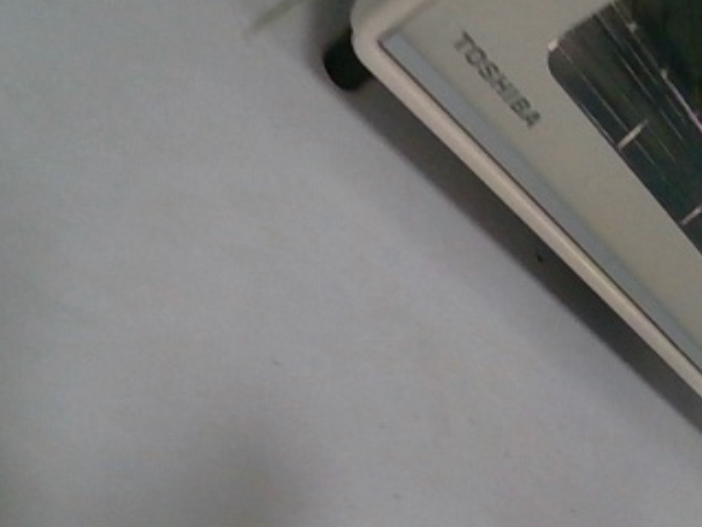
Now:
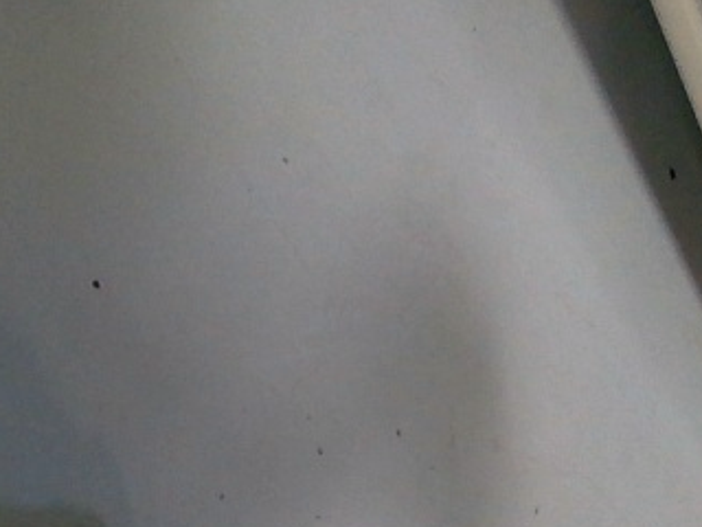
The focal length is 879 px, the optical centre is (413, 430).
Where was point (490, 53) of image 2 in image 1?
[409, 227]
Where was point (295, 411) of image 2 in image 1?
[363, 410]
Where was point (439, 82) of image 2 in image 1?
[388, 248]
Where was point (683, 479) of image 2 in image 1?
[609, 438]
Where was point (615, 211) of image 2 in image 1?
[507, 288]
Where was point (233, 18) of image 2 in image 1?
[294, 249]
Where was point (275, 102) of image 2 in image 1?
[319, 278]
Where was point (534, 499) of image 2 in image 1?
[503, 450]
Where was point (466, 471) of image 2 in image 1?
[457, 435]
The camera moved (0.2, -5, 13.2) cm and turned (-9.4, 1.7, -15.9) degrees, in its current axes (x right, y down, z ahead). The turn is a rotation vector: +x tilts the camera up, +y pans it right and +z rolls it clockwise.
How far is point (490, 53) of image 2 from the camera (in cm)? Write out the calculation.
In image 1: (409, 227)
Lens distortion: small
Corrected for the turn = (409, 227) rotated by (9.4, -1.7, 15.9) degrees = (462, 73)
Parallax in x = 462 - 490 = -28 px
Pixels from centre = 462 - 413 = 49 px
Depth = (focal length * move right - pixels from centre * move ahead) / parallax = (879 * 0.2 - 49 * 13.2) / (-28) = (175.8 - 646.8) / (-28) = -471 / (-28) = 16.8 cm
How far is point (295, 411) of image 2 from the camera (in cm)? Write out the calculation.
In image 1: (363, 410)
Lens distortion: small
Corrected for the turn = (363, 410) rotated by (9.4, -1.7, 15.9) degrees = (364, 249)
Parallax in y = 249 - 411 = -162 px
Pixels from centre = 249 - 430 = -181 px
Depth = (focal length * move down - pixels from centre * move ahead) / parallax = (879 * (-5) - (-181) * 13.2) / (-162) = (-4395 - (-2389.2)) / (-162) = -2005.8 / (-162) = 12.4 cm
